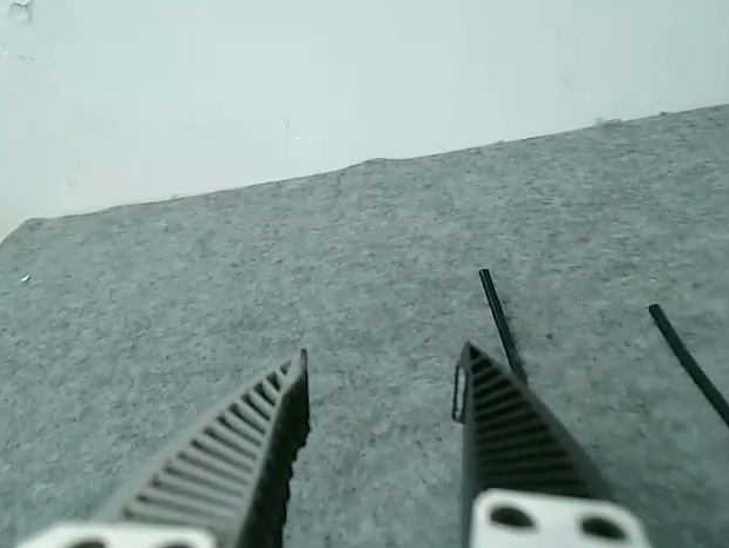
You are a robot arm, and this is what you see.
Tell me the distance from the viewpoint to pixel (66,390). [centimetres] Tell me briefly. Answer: 32.1 centimeters, roughly.
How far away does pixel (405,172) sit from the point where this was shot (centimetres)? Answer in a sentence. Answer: It's roughly 43.3 centimeters from the lens.
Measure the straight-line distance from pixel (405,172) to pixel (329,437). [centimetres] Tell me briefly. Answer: Around 24.9 centimeters.
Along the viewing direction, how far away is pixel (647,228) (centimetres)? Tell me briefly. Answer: Close to 31.5 centimeters.
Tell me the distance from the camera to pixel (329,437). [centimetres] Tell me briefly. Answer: Somewhere near 24.9 centimeters.
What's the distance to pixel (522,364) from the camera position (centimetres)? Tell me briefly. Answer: Close to 25.8 centimeters.
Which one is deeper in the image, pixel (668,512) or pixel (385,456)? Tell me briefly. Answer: Farther: pixel (385,456)
